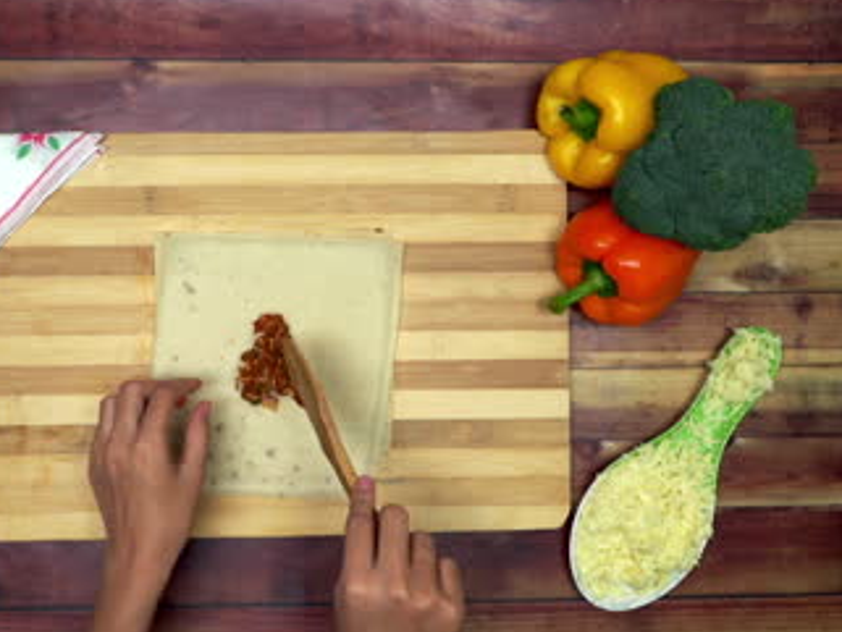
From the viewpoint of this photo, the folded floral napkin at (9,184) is 64.6 centimeters away.
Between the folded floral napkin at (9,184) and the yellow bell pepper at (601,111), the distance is 37.6 centimeters.
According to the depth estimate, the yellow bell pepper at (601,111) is 60.0 centimeters from the camera.
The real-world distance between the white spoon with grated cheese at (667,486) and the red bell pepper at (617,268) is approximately 16.0 centimeters.
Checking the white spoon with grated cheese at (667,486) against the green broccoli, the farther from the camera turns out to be the white spoon with grated cheese.
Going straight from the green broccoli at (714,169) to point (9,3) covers 45.5 centimeters.
